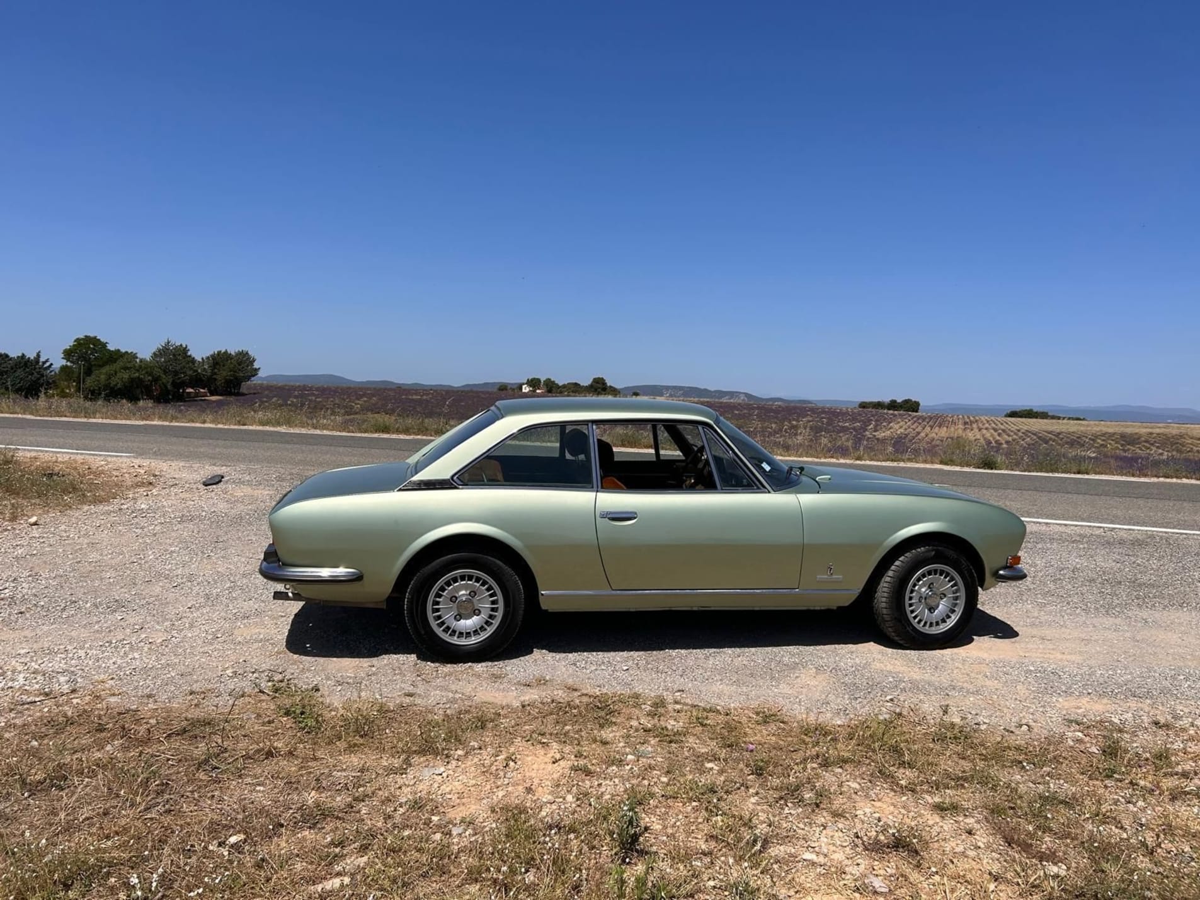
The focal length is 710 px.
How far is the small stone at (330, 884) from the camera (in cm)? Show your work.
Endpoints: (311, 891), (349, 878)
Actual size ≈ 12.8 cm
Size in pixels = √((349 − 311)² + (891 − 878)²) = 40 px
Distance = focal length × actual size / size in pixels = 710 × 12.8 / 40 = 227.2 cm
